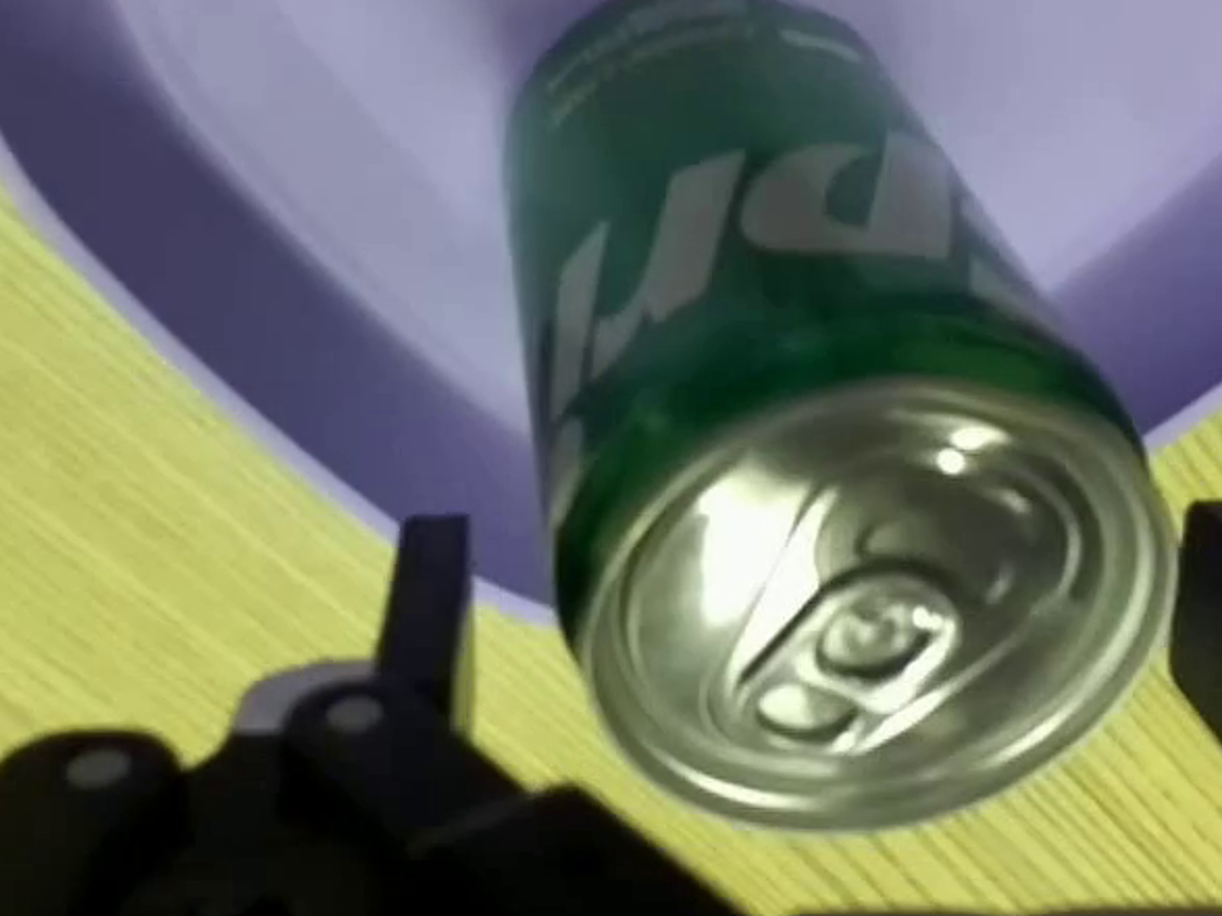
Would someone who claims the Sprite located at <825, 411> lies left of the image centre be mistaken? yes
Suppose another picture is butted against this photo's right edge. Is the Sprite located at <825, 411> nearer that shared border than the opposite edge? yes
